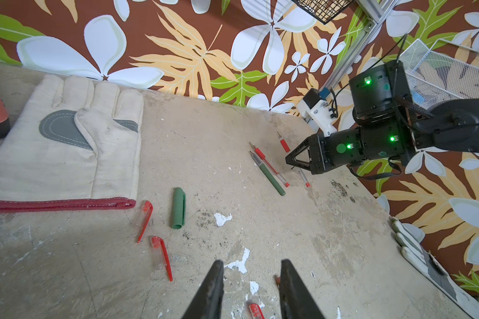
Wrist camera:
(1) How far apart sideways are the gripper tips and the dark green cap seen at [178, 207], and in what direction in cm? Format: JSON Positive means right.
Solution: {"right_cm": -10.0}
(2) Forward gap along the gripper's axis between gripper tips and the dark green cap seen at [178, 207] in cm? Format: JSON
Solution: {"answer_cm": 14.3}
